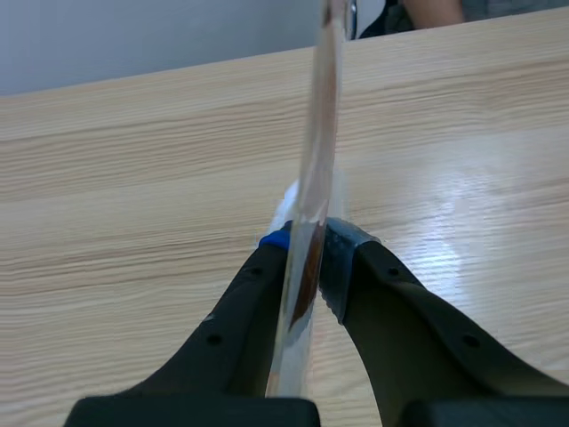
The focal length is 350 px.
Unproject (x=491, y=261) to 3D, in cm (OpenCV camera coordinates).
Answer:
(13.3, 2.7, 22.6)

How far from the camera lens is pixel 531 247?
0.745 ft

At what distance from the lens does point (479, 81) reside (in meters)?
0.307

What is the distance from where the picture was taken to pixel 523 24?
33.8 cm

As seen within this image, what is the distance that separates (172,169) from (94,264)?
0.323ft

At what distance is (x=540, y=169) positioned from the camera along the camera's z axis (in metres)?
0.255

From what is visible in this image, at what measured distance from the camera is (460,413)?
4.6 cm

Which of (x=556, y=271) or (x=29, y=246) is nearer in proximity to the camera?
(x=556, y=271)

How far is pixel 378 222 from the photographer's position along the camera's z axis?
0.823 ft

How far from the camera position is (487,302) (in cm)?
21.4

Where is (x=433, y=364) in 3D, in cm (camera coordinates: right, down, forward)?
(2.9, 2.9, 6.9)

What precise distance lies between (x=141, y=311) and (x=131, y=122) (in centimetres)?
19.6

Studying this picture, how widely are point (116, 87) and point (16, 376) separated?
286mm

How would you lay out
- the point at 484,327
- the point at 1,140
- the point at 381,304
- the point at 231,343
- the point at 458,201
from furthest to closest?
the point at 1,140
the point at 458,201
the point at 484,327
the point at 381,304
the point at 231,343

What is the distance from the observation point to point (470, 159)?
0.877 ft

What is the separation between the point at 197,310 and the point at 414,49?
0.313 m

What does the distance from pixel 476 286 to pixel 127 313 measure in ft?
0.762

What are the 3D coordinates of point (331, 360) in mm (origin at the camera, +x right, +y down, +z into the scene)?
(26, 84, 209)

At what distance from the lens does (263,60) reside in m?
0.361

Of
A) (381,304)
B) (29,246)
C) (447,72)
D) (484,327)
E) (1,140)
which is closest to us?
(381,304)

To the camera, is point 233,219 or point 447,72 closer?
point 233,219

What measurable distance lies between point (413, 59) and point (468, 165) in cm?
13.3

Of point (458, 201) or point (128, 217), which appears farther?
point (128, 217)
